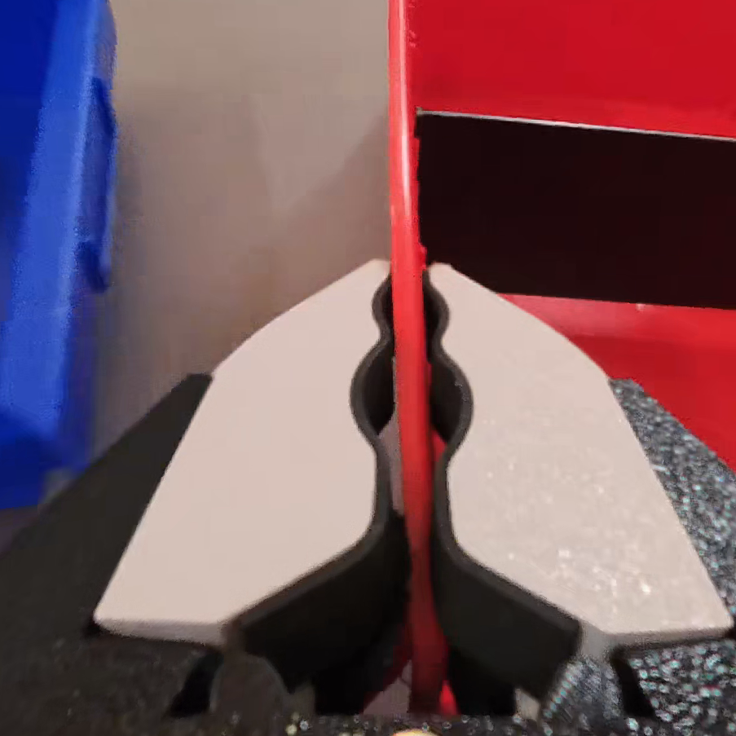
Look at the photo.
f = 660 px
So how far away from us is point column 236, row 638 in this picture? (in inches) Maybe 2.6 inches.
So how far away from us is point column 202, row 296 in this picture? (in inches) Maybe 9.4 inches.
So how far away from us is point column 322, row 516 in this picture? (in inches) Maybe 3.0 inches.
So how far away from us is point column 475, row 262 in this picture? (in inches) Maybe 8.6 inches.
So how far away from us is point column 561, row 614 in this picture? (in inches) Maybe 2.6 inches.
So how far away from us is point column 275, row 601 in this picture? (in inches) Maybe 2.7 inches.
